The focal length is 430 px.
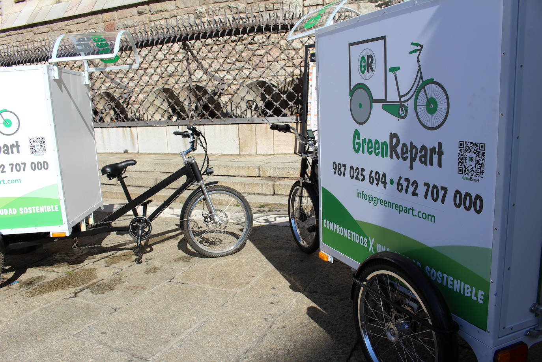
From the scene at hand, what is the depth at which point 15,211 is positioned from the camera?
3.81m

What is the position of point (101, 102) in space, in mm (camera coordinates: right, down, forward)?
(-4316, -1990, 10938)

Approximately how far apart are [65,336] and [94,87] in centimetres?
899

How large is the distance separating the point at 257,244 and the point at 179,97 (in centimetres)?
586

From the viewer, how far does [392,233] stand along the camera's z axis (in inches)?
94.4

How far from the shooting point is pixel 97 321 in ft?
10.6

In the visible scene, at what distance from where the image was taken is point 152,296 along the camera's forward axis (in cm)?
359

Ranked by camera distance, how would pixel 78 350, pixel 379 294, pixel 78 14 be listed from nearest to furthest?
pixel 379 294, pixel 78 350, pixel 78 14

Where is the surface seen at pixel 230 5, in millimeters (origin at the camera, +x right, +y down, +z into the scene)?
(-1050, -4597, 11281)

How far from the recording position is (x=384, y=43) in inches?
89.3

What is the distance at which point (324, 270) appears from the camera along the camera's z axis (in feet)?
12.9

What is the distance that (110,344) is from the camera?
9.55ft

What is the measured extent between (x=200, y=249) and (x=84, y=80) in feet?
6.84

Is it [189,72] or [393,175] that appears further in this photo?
[189,72]

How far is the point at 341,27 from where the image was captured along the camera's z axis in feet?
8.59

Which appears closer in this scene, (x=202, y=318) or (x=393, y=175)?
(x=393, y=175)

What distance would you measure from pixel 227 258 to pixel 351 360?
2037 millimetres

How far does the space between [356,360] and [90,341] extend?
5.88 ft

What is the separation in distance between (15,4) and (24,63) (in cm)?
704

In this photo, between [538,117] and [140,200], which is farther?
[140,200]

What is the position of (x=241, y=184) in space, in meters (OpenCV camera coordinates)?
(-0.49, 0.06, 7.02)

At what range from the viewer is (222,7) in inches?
451

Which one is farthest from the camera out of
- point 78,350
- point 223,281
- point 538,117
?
point 223,281
